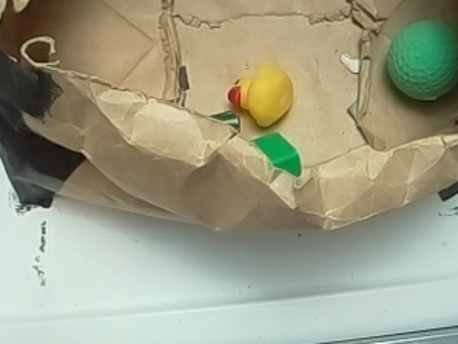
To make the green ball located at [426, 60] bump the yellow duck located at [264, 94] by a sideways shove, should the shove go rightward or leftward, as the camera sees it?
leftward
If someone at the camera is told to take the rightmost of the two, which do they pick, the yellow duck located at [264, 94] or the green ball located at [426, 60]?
the green ball
